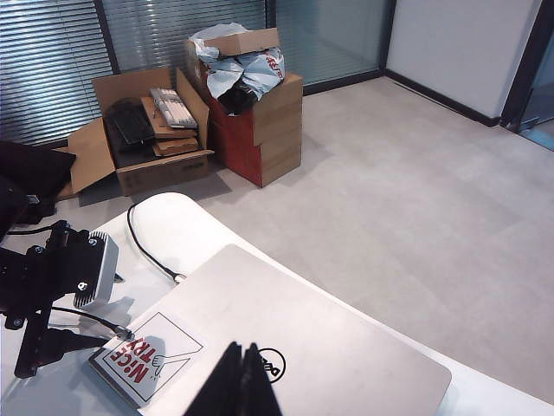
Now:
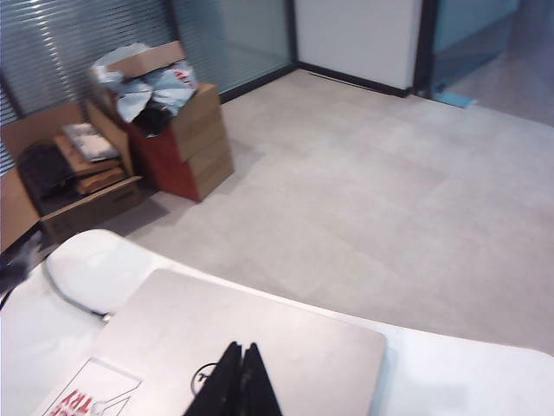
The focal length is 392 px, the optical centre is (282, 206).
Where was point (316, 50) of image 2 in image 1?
[405, 61]
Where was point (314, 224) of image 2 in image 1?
[370, 235]
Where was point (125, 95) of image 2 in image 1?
[217, 72]
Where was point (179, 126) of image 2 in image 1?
[260, 110]
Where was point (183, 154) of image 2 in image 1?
[256, 139]
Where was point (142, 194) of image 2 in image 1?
[210, 168]
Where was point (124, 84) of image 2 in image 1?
[218, 61]
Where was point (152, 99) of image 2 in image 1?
[241, 80]
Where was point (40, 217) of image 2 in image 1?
[115, 169]
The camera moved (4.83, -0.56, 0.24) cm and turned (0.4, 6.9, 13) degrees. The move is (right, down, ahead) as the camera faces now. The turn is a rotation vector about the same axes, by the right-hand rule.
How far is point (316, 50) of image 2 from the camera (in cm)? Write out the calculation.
Match in image 1: (405, 61)
Lens distortion: small
Corrected for the turn = (405, 61) rotated by (-0.4, -6.9, -13) degrees = (321, 50)
Disparity in x = 321 - 316 = 5 px, too small to triangulate
Estimated depth ≈ 283.6 cm
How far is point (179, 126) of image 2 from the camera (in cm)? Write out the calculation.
Match in image 1: (260, 110)
Lens distortion: small
Corrected for the turn = (260, 110) rotated by (-0.4, -6.9, -13) degrees = (191, 124)
Disparity in x = 191 - 179 = 12 px
Pixels from centre = 191 - 282 = -91 px
Depth = (focal length × move right - pixels from centre × move ahead) / disparity = (392 × 4.83 - (-91) × 0.24) / 12 = (1893.36 - (-21.84)) / 12 = 1915.2 / 12 = 159.6 cm
